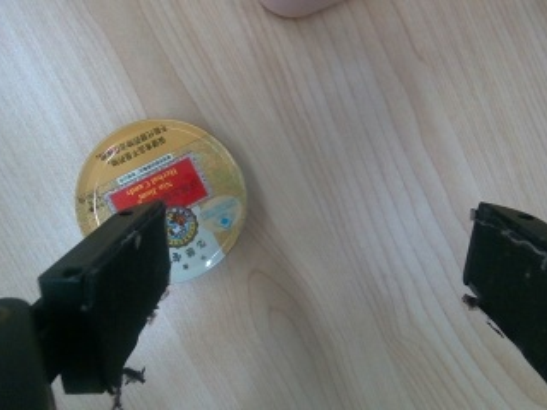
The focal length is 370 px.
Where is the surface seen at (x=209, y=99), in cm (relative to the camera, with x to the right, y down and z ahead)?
(-3.1, -5.1, 18.1)

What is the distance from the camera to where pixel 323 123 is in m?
0.190

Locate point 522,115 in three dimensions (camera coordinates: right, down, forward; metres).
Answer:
(0.141, -0.051, 0.206)

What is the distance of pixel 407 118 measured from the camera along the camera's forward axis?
0.643 feet

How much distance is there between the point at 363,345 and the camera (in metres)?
0.198

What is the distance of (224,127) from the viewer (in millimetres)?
183

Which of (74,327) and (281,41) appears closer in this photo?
(74,327)

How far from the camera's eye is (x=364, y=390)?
20.0 cm

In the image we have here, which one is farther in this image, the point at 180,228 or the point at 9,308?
the point at 180,228

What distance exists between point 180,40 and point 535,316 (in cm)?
17.5

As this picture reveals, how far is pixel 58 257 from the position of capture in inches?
6.83

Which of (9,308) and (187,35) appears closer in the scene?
(9,308)

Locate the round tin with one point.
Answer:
(159,193)

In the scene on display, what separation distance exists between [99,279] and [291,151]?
0.135m

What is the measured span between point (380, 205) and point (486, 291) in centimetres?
11.2

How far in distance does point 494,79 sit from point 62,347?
231 mm

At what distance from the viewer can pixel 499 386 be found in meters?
0.213

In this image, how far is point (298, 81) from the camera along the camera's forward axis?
187 mm
